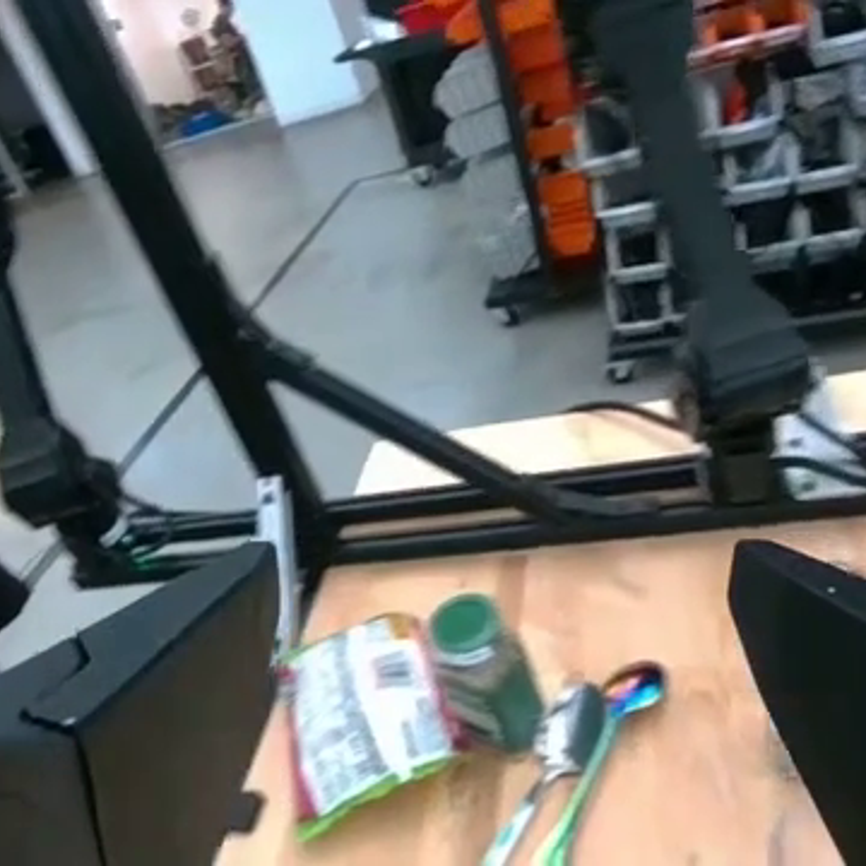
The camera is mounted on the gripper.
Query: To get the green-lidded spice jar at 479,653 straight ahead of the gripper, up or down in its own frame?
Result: down
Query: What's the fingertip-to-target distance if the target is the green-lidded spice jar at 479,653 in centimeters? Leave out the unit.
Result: 34.3
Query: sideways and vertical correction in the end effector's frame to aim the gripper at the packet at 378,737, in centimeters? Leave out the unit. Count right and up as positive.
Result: (-4.1, -29.4)
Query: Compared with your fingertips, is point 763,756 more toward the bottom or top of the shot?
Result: bottom
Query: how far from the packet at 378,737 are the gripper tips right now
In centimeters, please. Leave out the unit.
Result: 42.1
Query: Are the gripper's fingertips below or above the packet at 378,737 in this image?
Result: above
